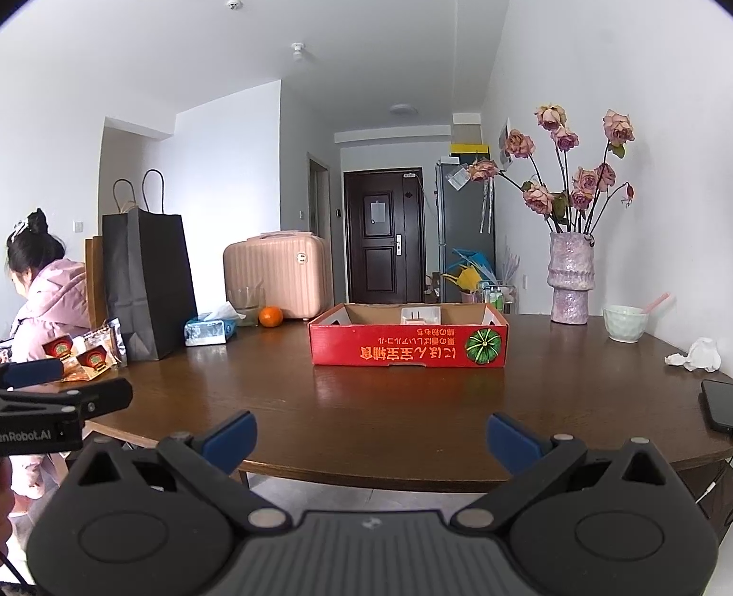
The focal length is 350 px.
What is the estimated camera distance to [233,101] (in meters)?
3.039

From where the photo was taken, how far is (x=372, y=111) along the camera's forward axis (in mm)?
3966

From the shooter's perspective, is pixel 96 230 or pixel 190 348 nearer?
pixel 190 348

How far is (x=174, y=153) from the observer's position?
323.7 cm

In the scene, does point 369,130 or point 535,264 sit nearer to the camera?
point 535,264

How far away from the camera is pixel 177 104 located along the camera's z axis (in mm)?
2980

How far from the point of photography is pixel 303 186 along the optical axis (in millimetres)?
3699

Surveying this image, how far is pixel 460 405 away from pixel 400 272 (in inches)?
190.37

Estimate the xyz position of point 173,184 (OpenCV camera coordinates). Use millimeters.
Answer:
(-2070, -1259, 3275)

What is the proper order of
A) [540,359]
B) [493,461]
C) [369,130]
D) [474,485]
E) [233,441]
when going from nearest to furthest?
[233,441]
[474,485]
[493,461]
[540,359]
[369,130]

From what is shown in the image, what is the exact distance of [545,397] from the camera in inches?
15.92

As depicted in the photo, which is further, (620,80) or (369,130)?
(369,130)

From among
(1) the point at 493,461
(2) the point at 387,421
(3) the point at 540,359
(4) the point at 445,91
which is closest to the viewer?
(1) the point at 493,461

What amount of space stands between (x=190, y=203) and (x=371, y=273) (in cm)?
283.6

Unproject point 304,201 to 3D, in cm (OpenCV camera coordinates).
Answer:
(-67.7, -106.2, 373.0)

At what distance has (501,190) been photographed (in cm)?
283.1

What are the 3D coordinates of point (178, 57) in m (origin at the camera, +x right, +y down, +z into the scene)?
(-1.555, -2.048, 2.128)

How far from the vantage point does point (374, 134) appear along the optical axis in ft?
15.314

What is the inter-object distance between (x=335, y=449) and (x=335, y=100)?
13.260ft

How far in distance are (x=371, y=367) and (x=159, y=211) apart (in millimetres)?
3761

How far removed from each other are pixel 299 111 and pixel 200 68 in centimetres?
126.8

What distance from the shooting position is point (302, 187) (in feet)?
12.004

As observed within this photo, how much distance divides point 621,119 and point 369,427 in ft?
2.577
